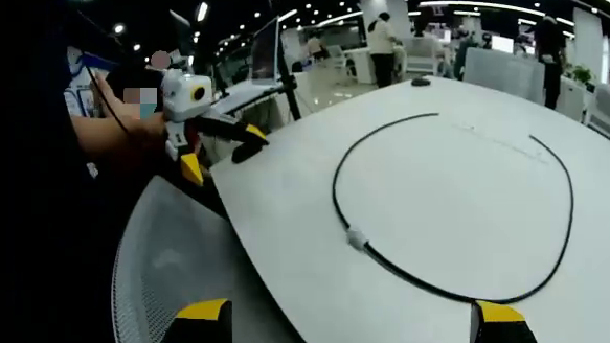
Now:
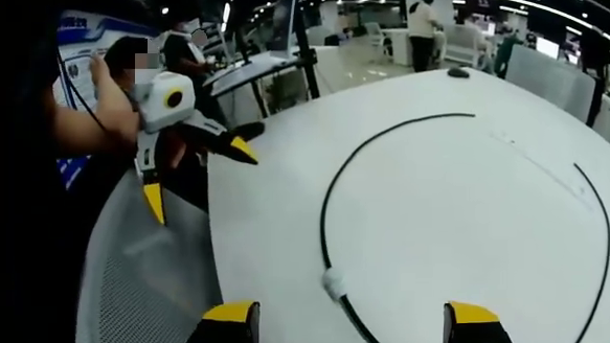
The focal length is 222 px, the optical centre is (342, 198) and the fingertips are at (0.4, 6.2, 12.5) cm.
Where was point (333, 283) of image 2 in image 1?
[355, 235]
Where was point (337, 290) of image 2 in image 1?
[360, 239]
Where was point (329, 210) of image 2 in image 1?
[336, 193]
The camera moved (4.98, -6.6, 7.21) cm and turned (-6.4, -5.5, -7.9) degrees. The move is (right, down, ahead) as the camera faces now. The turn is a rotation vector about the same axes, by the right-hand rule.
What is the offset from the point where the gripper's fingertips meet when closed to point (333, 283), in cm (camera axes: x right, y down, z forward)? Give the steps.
In image 1: (355, 235)
Lens distortion: small
With the camera's turn undone = (355, 235) rotated by (6.4, 5.5, 7.9) degrees = (373, 213)
Disparity in y = 213 - 283 = -70 px
Pixels from centre = 213 - 198 = 15 px
Depth = (focal length * move down - pixels from centre * move ahead) / disparity = (222 * (-6.6) - 15 * 7.21) / (-70) = (-1465.2 - 108.15) / (-70) = -1573.35 / (-70) = 22.5 cm
Right of the camera: about -1.0 cm
Down from the camera: about 9.2 cm
Offset = (right, down, depth) - fingertips = (-1.0, 9.2, 22.5) - (0.4, 6.2, 12.5) = (-1.4, 3.0, 10.0) cm
Would the fingertips close on that exact spot? no
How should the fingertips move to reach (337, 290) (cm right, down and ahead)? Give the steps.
In image 1: (360, 239)
Lens distortion: small
With the camera's turn undone = (360, 239) rotated by (6.4, 5.5, 7.9) degrees = (377, 218)
Disparity in y = 218 - 290 = -72 px
Pixels from centre = 218 - 198 = 20 px
Depth = (focal length * move down - pixels from centre * move ahead) / disparity = (222 * (-6.6) - 20 * 7.21) / (-72) = (-1465.2 - 144.2) / (-72) = -1609.4 / (-72) = 22.4 cm
Right of the camera: about -0.5 cm
Down from the camera: about 9.9 cm
Offset = (right, down, depth) - fingertips = (-0.5, 9.9, 22.4) - (0.4, 6.2, 12.5) = (-0.9, 3.7, 9.9) cm
Would the fingertips close on that exact spot? no
